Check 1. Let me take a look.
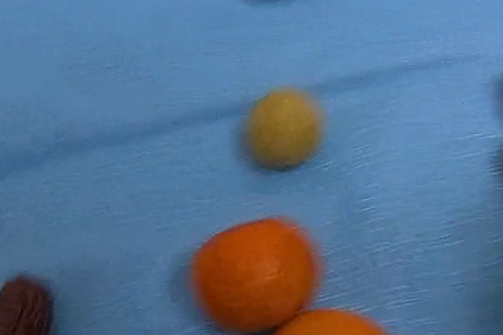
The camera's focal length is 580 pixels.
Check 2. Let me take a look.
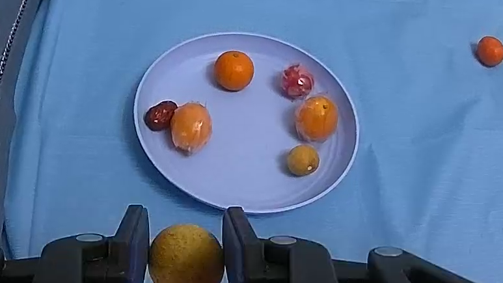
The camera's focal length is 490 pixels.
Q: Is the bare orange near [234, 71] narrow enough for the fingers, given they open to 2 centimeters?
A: No.
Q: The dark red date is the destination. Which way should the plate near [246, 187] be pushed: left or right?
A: Left.
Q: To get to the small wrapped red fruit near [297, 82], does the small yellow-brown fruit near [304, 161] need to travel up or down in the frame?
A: Up.
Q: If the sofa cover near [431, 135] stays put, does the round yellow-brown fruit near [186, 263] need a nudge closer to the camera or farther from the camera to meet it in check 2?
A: Farther.
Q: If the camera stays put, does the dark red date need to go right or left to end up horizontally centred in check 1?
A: Right.
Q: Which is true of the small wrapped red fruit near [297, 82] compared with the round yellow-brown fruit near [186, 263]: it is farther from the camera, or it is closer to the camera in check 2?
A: Farther.
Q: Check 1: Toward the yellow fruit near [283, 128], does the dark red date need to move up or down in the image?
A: Up.
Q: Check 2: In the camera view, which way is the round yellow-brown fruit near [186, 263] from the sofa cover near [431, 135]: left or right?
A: Left.
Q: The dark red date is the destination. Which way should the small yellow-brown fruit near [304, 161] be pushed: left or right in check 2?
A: Left.
